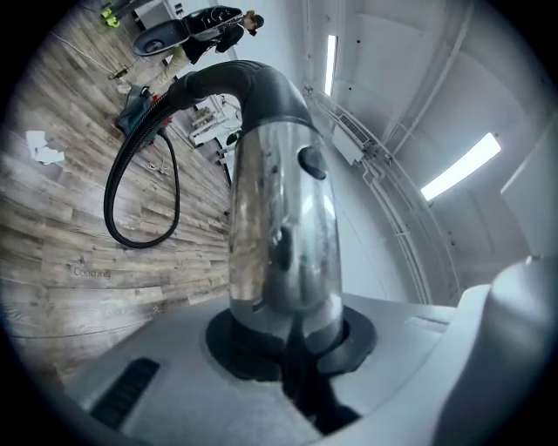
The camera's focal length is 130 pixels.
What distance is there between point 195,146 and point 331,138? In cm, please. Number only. 331.3
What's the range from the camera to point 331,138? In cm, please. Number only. 317.8
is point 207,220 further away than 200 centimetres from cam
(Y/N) N
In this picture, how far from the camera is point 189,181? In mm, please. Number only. 1474
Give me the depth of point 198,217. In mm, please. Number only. 1412
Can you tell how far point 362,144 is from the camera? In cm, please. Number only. 208.1
